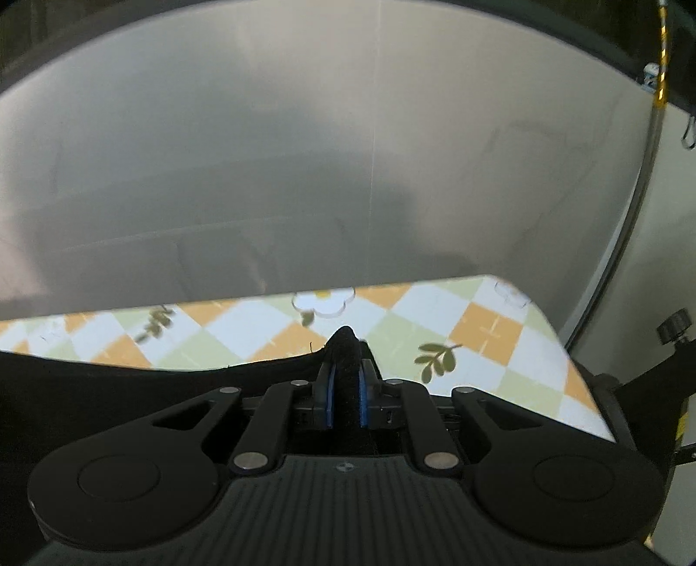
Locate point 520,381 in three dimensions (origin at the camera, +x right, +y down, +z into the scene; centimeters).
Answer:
(13.1, 6.6, 21.8)

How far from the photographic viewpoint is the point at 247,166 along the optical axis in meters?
0.379

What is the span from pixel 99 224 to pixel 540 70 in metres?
0.680

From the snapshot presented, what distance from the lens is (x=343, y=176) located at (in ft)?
1.353

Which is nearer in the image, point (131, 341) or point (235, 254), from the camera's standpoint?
point (131, 341)

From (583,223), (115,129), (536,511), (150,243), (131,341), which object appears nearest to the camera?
(536,511)

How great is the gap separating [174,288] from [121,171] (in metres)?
0.209

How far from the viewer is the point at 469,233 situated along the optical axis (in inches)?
19.94

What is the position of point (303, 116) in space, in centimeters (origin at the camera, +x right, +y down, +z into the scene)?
(-5.3, -21.2, 34.9)

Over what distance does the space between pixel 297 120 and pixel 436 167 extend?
0.198m

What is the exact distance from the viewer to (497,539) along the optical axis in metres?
0.035

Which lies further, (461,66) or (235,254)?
(235,254)

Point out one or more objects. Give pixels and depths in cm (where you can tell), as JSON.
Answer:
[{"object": "pants", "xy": [130, 383]}, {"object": "tablecloth", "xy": [500, 348], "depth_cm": 24.2}, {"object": "knob", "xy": [674, 331]}]

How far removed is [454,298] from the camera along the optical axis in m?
0.286

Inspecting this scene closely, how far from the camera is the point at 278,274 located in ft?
1.627

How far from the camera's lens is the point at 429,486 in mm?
49

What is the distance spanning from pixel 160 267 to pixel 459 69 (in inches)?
20.07

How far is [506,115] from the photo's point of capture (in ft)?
1.223
